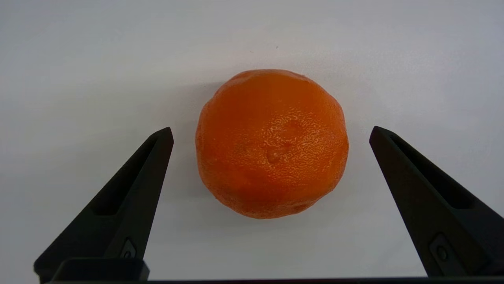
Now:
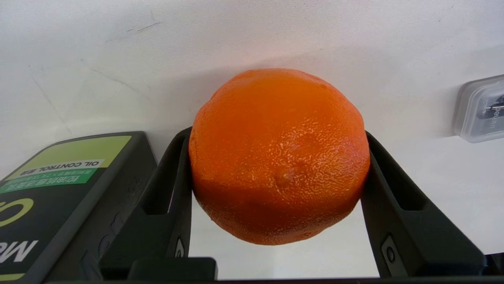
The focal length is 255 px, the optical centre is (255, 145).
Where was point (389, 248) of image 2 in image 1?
on the gripper
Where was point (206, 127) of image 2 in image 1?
moved
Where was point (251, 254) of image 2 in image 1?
out of view
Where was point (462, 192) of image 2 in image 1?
out of view
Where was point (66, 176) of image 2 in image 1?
out of view
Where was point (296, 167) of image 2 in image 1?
moved
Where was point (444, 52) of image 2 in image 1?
out of view
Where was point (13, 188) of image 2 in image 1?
out of view
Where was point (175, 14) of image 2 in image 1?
out of view
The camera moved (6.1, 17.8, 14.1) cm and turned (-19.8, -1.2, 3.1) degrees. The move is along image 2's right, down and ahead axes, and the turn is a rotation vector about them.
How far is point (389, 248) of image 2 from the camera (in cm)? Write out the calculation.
Same point in image 1: it moves with the camera, so can't triangulate
Depth ≈ 8.1 cm
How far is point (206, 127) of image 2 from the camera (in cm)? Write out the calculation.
Same point in image 1: it moved, so can't triangulate
Depth ≈ 8.9 cm
